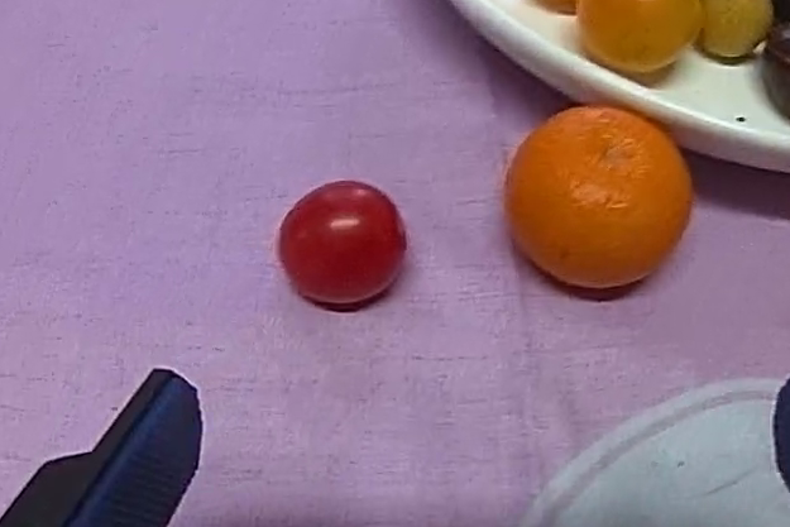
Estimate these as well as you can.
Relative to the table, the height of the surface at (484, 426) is 0.0 centimeters.
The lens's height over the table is 16.7 centimeters.
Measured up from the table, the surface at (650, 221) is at 2.8 centimeters.
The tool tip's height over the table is 4.4 centimeters.
